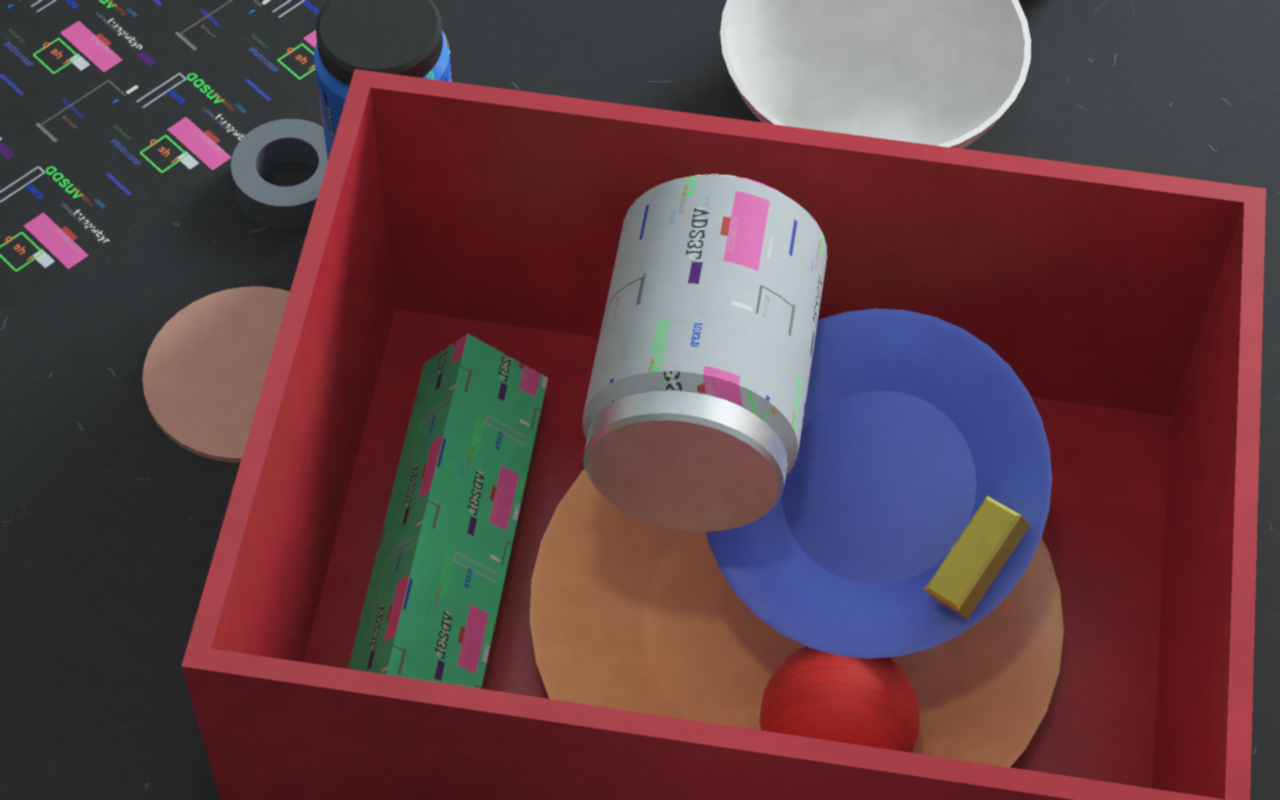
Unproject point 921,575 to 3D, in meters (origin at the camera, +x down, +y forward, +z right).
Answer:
(0.075, 1.083, 0.120)

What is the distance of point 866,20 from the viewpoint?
1.356m

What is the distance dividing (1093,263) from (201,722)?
44.3 centimetres

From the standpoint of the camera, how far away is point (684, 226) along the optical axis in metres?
1.046

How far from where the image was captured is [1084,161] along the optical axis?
1.317 m

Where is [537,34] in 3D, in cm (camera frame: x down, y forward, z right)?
(-19.6, 136.0, -5.5)

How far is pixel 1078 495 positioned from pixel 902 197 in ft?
0.594

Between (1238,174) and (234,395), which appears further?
(1238,174)

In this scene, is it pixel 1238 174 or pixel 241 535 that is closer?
pixel 241 535

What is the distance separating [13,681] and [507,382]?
26.1cm

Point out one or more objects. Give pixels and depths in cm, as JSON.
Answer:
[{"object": "plate", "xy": [890, 487], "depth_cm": 109.5}, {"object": "jar", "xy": [704, 353], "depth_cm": 100.6}]

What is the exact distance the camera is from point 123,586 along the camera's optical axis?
116.9cm

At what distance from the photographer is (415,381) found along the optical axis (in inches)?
48.47

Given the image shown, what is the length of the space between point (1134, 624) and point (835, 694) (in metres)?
0.179

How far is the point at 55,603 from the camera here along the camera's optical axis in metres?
1.164

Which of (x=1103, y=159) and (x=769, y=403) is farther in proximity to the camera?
(x=1103, y=159)

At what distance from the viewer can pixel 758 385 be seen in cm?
100.7

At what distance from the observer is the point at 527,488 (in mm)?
1198
